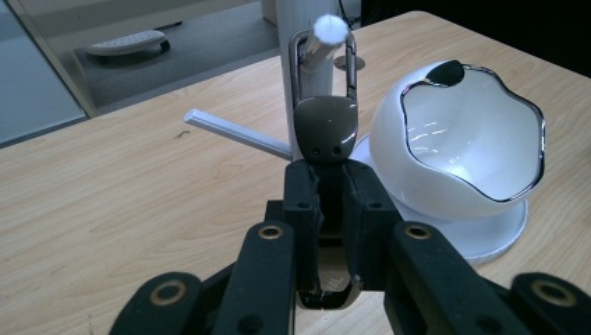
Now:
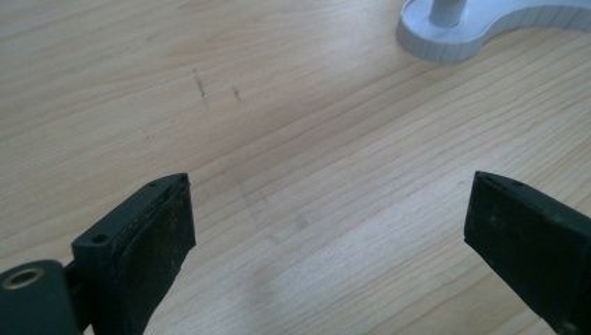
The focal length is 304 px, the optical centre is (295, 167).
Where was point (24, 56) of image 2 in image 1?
out of view
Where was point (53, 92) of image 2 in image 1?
out of view
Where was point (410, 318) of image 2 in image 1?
out of view
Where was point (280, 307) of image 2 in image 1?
out of view
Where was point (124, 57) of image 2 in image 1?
[22, 299]
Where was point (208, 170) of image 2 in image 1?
out of view
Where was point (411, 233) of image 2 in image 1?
out of view
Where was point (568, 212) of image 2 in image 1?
on the gripper
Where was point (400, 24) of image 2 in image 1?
hidden
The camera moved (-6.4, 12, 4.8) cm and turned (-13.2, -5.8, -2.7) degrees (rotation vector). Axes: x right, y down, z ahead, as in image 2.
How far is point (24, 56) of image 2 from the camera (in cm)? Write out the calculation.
In image 1: out of view, so can't triangulate
Depth ≈ 24.3 cm
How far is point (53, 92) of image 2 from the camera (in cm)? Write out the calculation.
In image 1: out of view, so can't triangulate
Depth ≈ 22.0 cm
